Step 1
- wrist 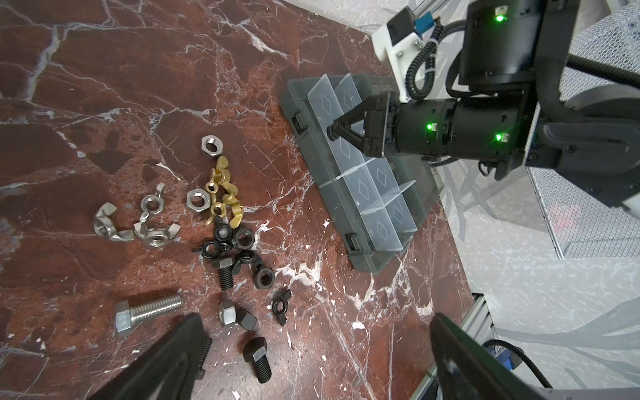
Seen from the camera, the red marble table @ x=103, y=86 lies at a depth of 233 mm.
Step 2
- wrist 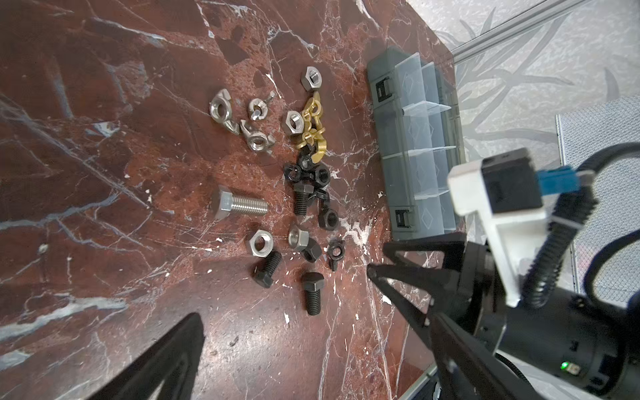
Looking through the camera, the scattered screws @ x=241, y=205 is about 200 mm away.
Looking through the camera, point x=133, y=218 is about 164 mm away.
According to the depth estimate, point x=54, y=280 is 138 mm from the camera.
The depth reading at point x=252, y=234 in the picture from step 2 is 224 mm.
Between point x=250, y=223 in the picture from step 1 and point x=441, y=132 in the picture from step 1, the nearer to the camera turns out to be point x=441, y=132 in the picture from step 1.
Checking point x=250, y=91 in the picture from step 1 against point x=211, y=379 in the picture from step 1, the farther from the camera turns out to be point x=250, y=91 in the picture from step 1.
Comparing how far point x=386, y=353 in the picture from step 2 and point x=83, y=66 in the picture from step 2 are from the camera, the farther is point x=386, y=353 in the picture from step 2.
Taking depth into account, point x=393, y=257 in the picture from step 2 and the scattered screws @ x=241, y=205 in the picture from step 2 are 167 mm apart.
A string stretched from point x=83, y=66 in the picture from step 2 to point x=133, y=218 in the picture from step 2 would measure 102 mm.
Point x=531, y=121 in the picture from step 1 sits 192 mm from the camera.
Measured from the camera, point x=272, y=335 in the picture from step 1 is 276 mm away.
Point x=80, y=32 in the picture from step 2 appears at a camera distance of 153 mm.
